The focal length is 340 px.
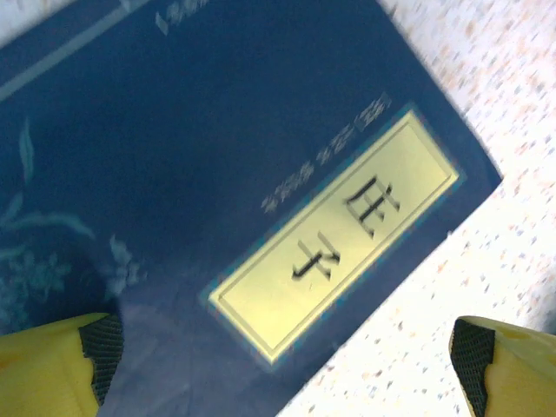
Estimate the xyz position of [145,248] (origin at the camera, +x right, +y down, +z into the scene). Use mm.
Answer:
(-39, 12, 102)

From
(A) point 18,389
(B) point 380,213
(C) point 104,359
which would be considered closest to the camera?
(A) point 18,389

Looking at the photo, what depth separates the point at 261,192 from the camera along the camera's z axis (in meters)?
0.109

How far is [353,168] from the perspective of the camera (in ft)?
0.391

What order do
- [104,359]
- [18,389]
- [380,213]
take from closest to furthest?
[18,389], [104,359], [380,213]

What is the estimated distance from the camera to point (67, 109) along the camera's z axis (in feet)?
0.316

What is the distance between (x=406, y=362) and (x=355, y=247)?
6.5 cm

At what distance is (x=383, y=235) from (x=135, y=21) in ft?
0.350

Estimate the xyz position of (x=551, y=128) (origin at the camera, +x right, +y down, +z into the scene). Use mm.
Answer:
(133, -39, 163)

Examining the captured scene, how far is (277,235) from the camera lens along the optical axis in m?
0.111

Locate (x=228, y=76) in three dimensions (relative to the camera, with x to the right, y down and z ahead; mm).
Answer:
(-15, -42, 108)

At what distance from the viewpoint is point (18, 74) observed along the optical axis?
9.3 centimetres

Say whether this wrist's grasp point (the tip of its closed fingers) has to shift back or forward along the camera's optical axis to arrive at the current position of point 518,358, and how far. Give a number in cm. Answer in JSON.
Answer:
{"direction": "back", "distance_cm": 2.5}

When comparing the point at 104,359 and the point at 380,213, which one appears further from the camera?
the point at 380,213

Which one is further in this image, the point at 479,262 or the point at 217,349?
the point at 479,262

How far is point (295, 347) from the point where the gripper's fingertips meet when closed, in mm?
27

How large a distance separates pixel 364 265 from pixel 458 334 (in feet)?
0.126

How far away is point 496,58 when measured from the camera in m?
0.150

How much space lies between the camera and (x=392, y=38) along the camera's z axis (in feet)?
0.407

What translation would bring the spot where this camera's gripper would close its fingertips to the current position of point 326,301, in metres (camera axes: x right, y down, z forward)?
(0.016, -0.002, 0.025)

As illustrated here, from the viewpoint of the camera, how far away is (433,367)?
15.0 centimetres

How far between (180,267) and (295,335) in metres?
0.046

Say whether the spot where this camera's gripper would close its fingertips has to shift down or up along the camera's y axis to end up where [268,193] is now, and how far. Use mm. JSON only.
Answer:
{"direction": "up", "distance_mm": 39}

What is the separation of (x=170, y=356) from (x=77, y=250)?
0.138ft

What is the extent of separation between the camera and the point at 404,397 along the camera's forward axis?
0.147 meters

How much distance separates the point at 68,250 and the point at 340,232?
0.085m
